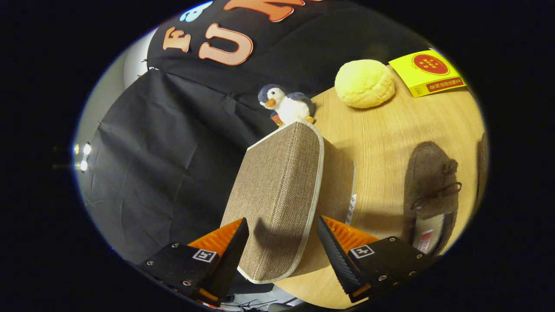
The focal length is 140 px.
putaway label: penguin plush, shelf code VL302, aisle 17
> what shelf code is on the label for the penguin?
VL302
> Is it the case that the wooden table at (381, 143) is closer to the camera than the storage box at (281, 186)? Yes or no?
No.
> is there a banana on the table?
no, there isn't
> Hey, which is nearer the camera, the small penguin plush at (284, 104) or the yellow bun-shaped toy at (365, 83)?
yellow bun-shaped toy
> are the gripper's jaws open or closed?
open
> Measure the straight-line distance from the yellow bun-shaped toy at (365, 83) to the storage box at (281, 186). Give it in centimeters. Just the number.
30.6
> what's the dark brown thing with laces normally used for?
wearing on a foot
